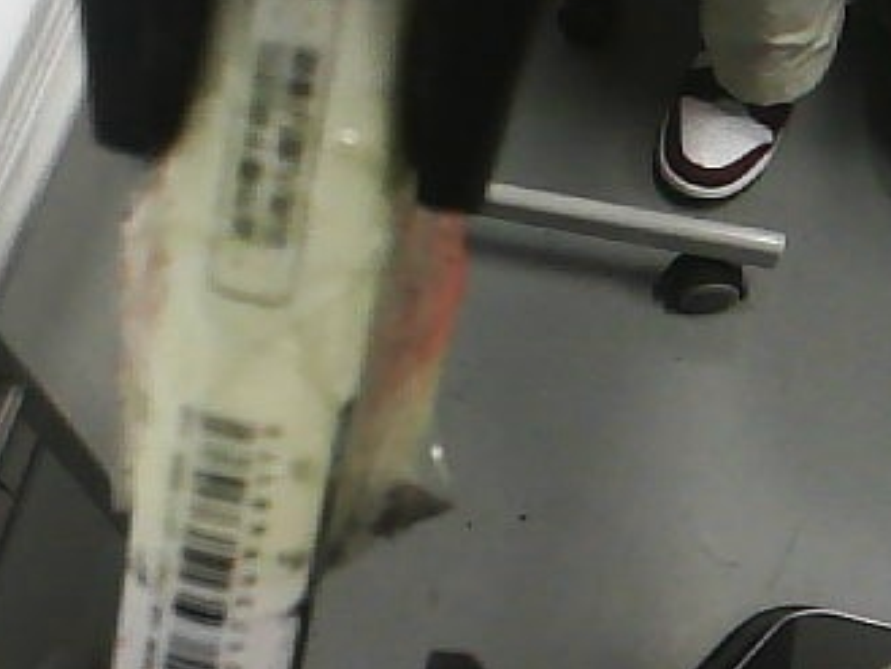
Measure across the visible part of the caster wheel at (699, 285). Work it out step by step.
Actual span ≈ 7.6 cm
Opposite edges: (654, 285), (746, 285)
Apparent span = 746 − 654 = 92 px
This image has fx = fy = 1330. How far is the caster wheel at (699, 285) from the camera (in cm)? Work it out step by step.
Depth = focal length × actual span / apparent span = 1330 × 7.6 / 92 = 109.9 cm
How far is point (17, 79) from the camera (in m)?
0.31
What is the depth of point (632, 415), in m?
1.14
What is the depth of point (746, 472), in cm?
110.4
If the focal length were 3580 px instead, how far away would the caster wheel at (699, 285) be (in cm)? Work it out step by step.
Depth = focal length × actual span / apparent span = 3580 × 7.6 / 92 = 295.7 cm
